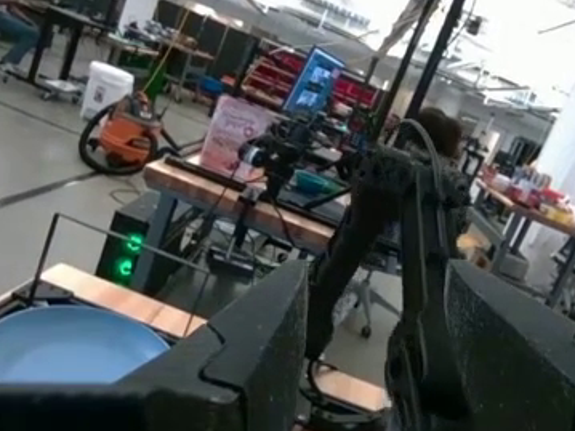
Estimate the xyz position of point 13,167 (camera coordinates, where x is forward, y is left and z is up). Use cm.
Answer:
(386.6, 194.3, 34.8)

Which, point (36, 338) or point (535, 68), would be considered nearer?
point (36, 338)

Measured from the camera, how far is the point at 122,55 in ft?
18.93

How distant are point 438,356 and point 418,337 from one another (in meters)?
0.02

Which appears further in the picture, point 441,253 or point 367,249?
point 367,249

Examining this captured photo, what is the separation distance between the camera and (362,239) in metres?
0.61

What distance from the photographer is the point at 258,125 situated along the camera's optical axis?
2079 mm

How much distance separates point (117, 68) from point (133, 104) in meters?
0.78

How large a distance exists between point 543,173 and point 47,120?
15.823ft

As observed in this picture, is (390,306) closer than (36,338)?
No

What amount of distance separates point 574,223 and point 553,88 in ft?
4.96

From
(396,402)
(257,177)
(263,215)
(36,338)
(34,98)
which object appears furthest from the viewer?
(34,98)

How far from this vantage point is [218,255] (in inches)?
108.66

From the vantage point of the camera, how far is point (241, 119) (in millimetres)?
2092

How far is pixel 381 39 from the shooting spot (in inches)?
206.91

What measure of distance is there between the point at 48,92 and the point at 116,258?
4254 mm

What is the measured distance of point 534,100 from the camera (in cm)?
498.2

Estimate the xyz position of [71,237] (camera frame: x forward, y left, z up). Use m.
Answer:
(3.111, 1.234, -0.125)

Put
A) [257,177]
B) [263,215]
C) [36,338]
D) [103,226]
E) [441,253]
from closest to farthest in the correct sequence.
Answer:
[441,253], [36,338], [263,215], [257,177], [103,226]

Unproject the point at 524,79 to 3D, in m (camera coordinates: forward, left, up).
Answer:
(4.875, -2.347, 1.347)

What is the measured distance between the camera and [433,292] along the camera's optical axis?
41.0 centimetres

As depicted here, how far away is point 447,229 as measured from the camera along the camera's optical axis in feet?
1.50

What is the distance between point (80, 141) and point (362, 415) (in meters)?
4.55
